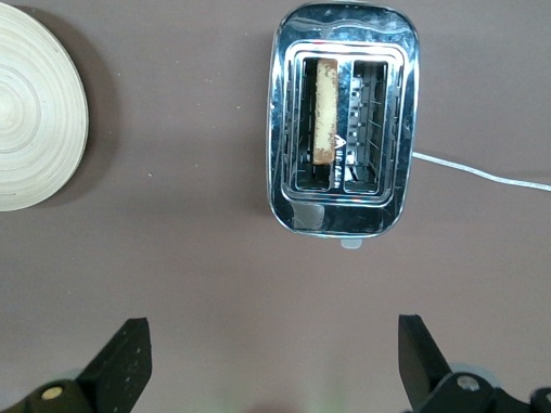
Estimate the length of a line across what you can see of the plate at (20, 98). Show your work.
True size ~ 28.8 cm
Edge pixels: (20, 11), (20, 208)
Apparent size = 208 - 11 = 197 px
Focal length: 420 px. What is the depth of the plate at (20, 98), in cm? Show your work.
Distance = focal length * true size / apparent size = 420 * 28.8 / 197 = 61.4 cm
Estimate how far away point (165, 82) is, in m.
0.614
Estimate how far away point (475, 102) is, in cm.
60.6
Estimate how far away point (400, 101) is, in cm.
43.4
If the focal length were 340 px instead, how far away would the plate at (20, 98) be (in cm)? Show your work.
Distance = focal length * true size / apparent size = 340 * 28.8 / 197 = 49.7 cm
